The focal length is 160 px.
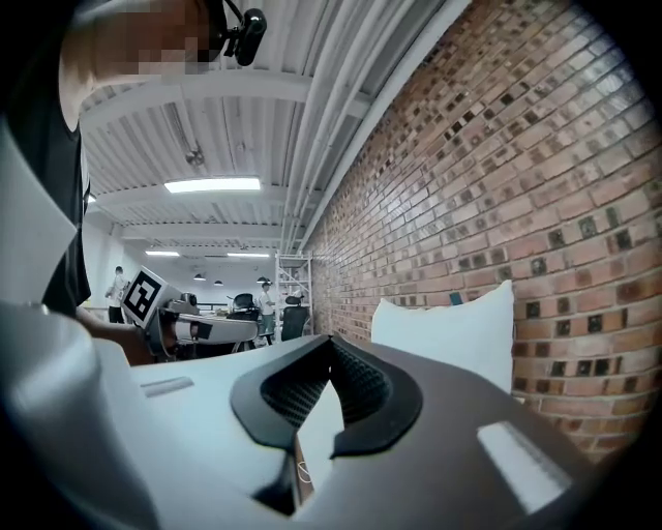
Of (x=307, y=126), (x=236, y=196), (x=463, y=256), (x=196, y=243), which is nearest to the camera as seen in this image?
(x=463, y=256)

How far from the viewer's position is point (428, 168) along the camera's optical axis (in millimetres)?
608

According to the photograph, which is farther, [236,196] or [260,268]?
[260,268]

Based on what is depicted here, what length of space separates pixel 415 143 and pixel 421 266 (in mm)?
655

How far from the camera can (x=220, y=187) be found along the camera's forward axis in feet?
4.718

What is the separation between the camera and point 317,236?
2552 mm

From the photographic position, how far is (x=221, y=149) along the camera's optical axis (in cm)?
151.9

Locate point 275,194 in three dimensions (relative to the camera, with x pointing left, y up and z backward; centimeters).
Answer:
(91.9, 109.2, -238.5)

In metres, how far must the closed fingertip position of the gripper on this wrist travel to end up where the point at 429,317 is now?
0.566

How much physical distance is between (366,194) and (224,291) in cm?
489.0

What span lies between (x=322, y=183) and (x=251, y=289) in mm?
3710

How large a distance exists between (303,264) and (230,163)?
7.347 feet

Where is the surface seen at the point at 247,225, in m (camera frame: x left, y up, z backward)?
(2.056, 0.866, -3.530)

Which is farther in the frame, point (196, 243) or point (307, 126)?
point (196, 243)

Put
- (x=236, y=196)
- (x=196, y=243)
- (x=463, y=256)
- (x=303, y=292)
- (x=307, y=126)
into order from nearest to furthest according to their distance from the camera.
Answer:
(x=463, y=256), (x=307, y=126), (x=236, y=196), (x=303, y=292), (x=196, y=243)

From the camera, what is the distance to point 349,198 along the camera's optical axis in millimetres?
1442

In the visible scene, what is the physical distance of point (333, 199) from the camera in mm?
1847

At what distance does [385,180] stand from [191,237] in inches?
171.69

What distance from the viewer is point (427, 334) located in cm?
48.3

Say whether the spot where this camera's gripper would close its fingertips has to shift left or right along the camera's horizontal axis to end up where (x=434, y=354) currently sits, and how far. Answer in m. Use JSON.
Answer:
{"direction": "right", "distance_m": 0.354}

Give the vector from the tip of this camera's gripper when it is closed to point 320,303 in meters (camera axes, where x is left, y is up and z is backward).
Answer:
(0.162, -0.595, -2.172)

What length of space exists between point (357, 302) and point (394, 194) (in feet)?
2.814

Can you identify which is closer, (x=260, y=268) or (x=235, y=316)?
(x=235, y=316)

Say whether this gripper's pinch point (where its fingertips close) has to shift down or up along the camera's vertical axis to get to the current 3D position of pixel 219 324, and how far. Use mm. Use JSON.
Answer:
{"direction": "down", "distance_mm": 24}

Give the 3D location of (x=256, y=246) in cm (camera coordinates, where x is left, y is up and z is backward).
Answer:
(219.5, 39.3, -428.5)

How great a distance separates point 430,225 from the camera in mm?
625

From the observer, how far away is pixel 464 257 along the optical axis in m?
0.476
